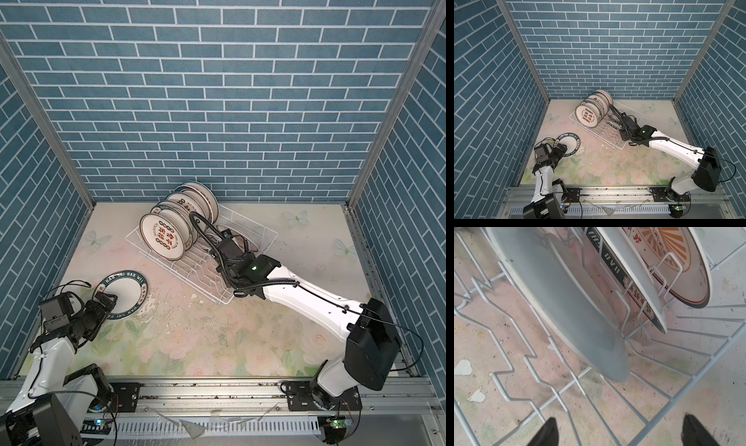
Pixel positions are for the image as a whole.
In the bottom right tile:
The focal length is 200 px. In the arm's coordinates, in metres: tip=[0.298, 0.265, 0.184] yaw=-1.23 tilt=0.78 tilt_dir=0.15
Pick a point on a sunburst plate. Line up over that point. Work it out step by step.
Sunburst plate: pixel (665, 228)
Going straight down, the gripper lands at: (591, 396)
Gap right in the picture ≈ 0.053 m
Gap up in the picture ≈ 0.140 m
Picture right, in the arm's axes = (cos(yaw), sin(yaw)) = (cos(-1.23), sin(-1.23)) = (0.334, -0.942)
Picture up, in the arm's axes = (-sin(yaw), cos(yaw)) = (0.942, 0.334)
Move = gap right × picture right + gap up × picture up = 0.053 × (0.334, -0.942) + 0.140 × (0.942, 0.334) = (0.150, -0.003) m
Target = tip + move = (0.298, 0.265) + (0.150, -0.003) = (0.448, 0.262) m
Length of the move = √(0.150² + (-0.003)²) = 0.150 m
Lined up already (within 0.02 m)? 0.150 ≥ 0.02, so no
